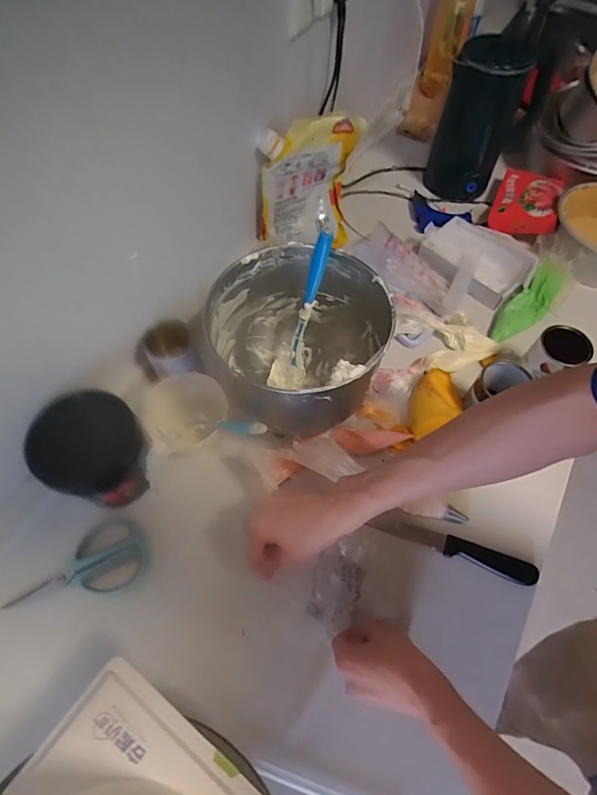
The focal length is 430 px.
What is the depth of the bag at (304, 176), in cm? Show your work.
Opposite edges: (336, 112), (336, 248)
Physical size ≈ 24.0 cm
Size in pixels = 248 - 112 = 136 px
Depth = focal length × physical size / size in pixels = 430 × 24.0 / 136 = 75.9 cm
